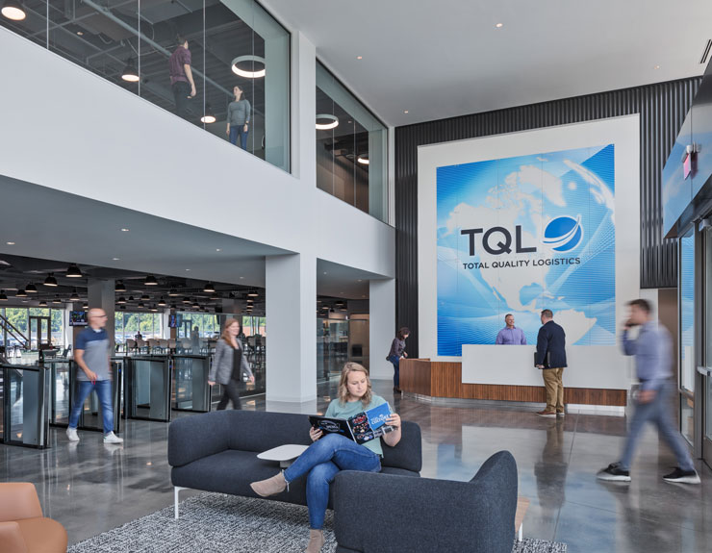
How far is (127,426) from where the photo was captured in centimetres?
800

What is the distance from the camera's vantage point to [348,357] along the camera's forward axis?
53.6 feet

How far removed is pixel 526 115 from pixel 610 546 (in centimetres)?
1222

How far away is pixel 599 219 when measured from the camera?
38.5 ft

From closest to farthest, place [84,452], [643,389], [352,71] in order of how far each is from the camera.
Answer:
[643,389] < [84,452] < [352,71]

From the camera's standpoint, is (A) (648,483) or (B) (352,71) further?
(B) (352,71)

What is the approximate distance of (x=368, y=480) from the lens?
2.60 meters

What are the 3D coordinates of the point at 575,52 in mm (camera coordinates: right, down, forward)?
(4473, -4561, 11430)

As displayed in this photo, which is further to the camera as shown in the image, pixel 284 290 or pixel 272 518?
pixel 284 290

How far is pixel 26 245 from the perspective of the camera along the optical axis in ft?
32.4

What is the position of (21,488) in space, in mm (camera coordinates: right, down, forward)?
(-1665, 1054, 2797)

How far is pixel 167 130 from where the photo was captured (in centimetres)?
734

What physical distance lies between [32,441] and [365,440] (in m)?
5.04

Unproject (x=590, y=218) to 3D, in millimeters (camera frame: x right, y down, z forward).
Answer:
(4913, -1211, 11781)

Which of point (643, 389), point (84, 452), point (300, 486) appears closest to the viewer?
point (300, 486)

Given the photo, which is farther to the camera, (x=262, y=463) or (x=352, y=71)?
(x=352, y=71)

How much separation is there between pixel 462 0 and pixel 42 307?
3149 cm

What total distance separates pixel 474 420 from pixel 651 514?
4.36 m

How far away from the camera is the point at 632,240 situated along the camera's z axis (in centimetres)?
1145

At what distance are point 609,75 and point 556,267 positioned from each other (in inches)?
176

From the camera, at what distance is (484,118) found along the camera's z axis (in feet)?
47.6

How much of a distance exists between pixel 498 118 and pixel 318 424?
40.8ft

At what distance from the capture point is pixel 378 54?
1173cm
